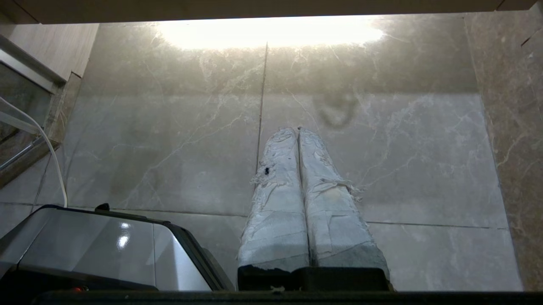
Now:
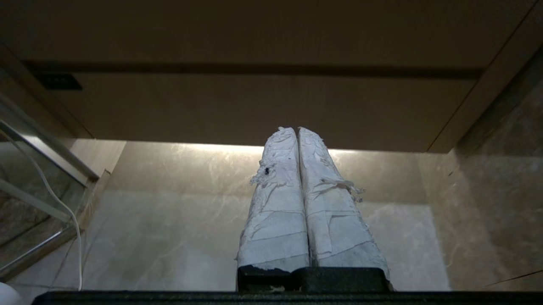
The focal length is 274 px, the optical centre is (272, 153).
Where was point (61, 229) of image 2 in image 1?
[30, 143]
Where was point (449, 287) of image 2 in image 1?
[499, 188]
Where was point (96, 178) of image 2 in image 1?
[63, 83]
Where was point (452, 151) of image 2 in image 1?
[535, 6]
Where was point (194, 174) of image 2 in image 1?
[181, 72]
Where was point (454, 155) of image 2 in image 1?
[537, 12]
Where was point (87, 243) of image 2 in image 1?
[66, 158]
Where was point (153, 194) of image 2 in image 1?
[135, 98]
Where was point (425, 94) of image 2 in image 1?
out of view
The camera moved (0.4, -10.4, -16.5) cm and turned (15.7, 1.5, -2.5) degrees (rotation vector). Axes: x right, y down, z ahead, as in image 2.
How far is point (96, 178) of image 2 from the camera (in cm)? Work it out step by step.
Same point in image 1: (63, 83)
Lens distortion: small
Corrected for the turn = (63, 83) rotated by (-15.7, -1.5, 2.5) degrees = (61, 150)
Parallax in x = 61 - 96 = -35 px
Pixels from centre = 61 - 272 = -211 px
Depth = (focal length × move right - pixels from centre × move ahead) / parallax = (274 × 0.4 - (-211) × (-16.5)) / (-35) = (109.6 - 3481.5) / (-35) = -3371.9 / (-35) = 96.3 cm
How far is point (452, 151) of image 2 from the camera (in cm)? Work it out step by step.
Same point in image 1: (535, 6)
Lens distortion: small
Corrected for the turn = (535, 6) rotated by (-15.7, -1.5, 2.5) degrees = (503, 104)
Parallax in x = 503 - 452 = 51 px
Pixels from centre = 503 - 272 = 231 px
Depth = (focal length × move right - pixels from centre × move ahead) / parallax = (274 × 0.4 - 231 × (-16.5)) / 51 = (109.6 - (-3811.5)) / 51 = 3921.1 / 51 = 76.9 cm
